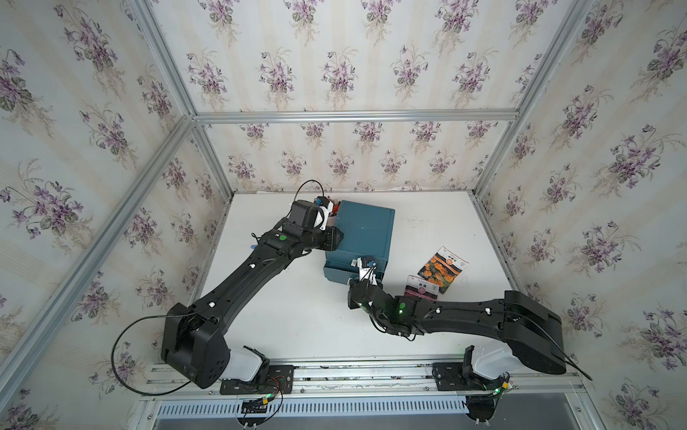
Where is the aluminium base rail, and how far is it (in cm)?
(348, 376), 76.4 cm
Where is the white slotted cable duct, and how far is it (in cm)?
(449, 404), 71.4 cm
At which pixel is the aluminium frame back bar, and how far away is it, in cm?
(303, 114), 96.9 cm
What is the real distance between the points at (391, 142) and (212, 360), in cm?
95.3
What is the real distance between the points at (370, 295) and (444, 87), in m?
0.768
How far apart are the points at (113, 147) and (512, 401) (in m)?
1.244
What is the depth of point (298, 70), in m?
0.861
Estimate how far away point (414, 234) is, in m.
1.091
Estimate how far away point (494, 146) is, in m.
1.083
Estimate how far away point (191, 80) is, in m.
0.869
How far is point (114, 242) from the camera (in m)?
0.603
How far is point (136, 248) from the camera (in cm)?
72.5
